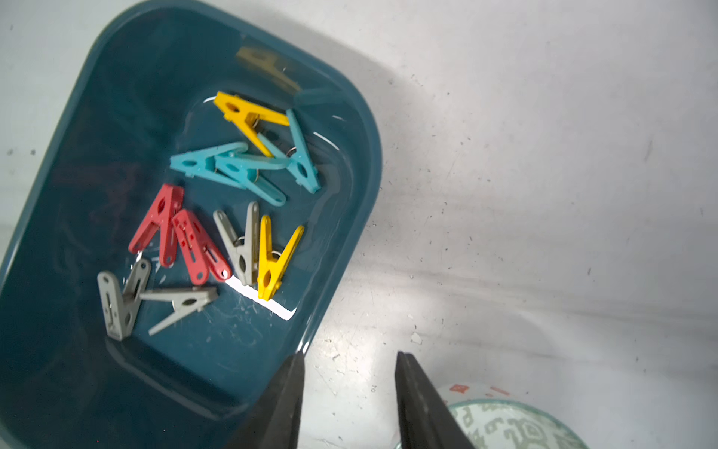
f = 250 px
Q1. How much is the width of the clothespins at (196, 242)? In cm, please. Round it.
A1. 2 centimeters

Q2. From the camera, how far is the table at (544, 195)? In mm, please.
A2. 176 millimeters

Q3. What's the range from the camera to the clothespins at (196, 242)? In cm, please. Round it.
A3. 18 centimeters

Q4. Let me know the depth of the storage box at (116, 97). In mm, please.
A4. 144 millimeters

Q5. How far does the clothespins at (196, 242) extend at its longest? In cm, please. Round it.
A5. 5 centimeters

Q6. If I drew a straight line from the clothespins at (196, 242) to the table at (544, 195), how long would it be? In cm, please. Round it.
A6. 25 centimeters

